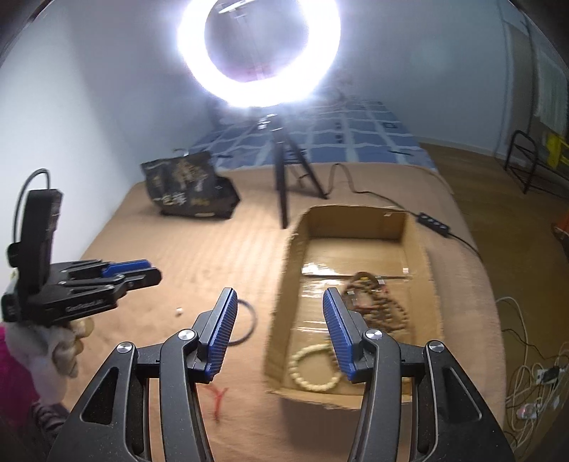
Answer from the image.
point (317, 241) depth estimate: 0.349 m
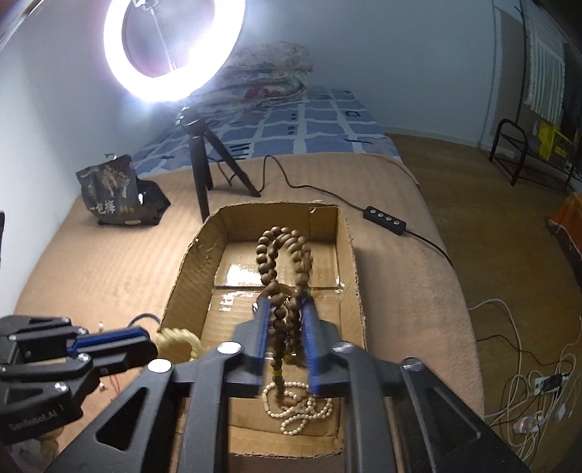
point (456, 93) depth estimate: 1.074 m
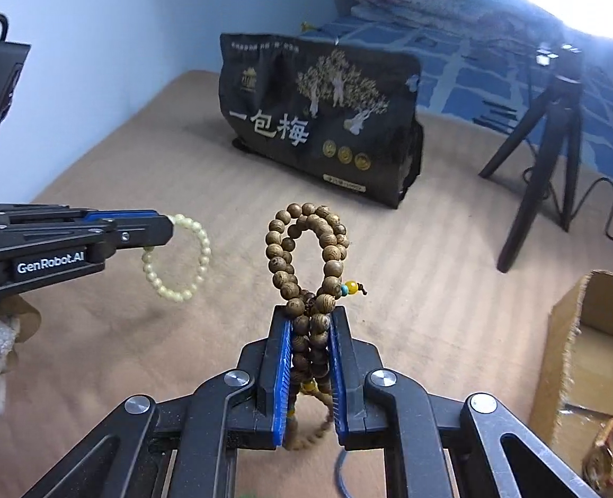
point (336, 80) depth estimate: 0.260 m
